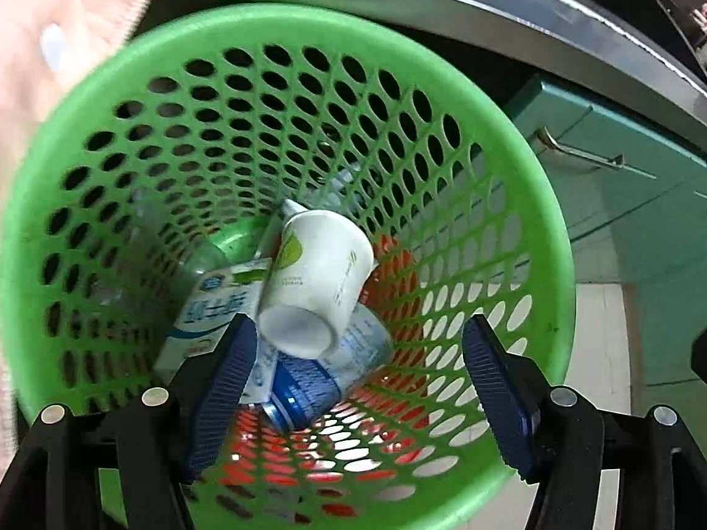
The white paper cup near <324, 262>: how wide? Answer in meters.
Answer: roughly 0.060 meters
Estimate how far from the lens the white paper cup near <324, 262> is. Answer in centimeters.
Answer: roughly 24.3 centimeters
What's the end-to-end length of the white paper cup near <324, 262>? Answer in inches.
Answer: roughly 4.0 inches
